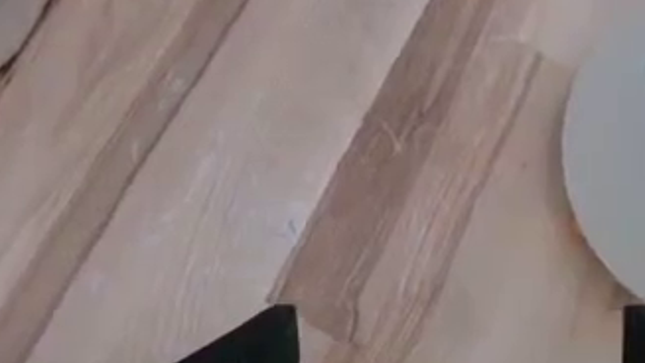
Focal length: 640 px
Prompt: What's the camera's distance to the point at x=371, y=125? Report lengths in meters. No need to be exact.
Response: Estimated at 0.28 m.

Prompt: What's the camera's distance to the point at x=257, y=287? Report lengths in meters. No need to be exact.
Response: Estimated at 0.26 m.

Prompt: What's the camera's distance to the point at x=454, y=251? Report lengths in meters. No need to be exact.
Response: Estimated at 0.27 m.

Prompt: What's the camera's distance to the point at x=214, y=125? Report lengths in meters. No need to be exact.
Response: Estimated at 0.28 m.

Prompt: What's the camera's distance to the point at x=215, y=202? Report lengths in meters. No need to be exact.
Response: Estimated at 0.27 m.

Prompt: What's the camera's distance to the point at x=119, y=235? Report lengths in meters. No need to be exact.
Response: Estimated at 0.27 m.

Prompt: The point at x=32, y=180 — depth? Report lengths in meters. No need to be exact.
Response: About 0.27 m.

